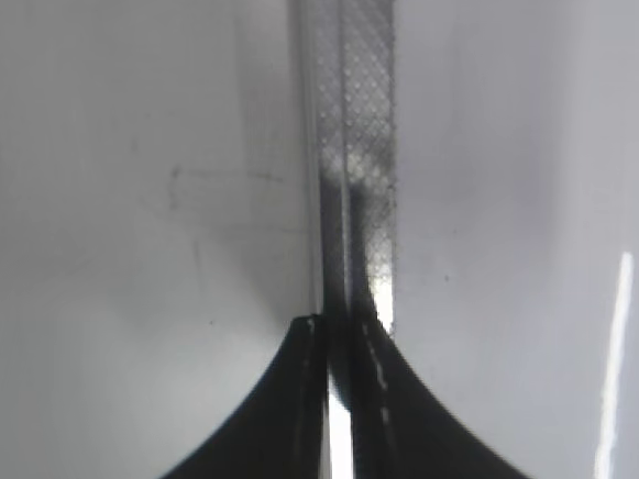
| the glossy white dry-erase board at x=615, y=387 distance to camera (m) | 0.137 |
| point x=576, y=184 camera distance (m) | 0.119 |
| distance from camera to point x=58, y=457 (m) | 0.130 |
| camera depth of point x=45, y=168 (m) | 0.108 |
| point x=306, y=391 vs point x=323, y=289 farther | point x=323, y=289 |
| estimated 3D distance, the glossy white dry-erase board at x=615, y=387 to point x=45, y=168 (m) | 0.141 |
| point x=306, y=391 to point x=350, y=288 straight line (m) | 0.033 |
